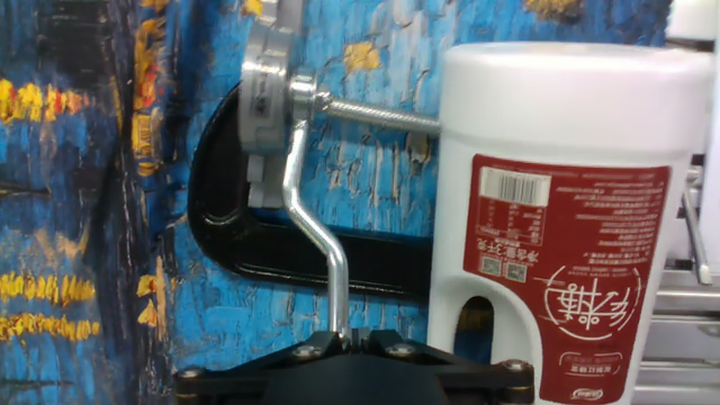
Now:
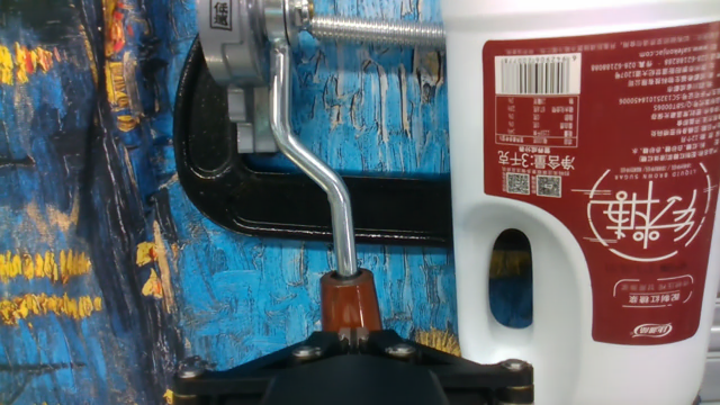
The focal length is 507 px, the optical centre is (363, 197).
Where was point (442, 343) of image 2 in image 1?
hidden
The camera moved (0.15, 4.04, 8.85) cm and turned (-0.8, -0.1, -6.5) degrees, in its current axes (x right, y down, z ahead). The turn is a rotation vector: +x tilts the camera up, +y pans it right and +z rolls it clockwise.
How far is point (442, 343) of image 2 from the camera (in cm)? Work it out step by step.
Match in image 1: hidden, so can't triangulate
Estimated depth: about 34.5 cm
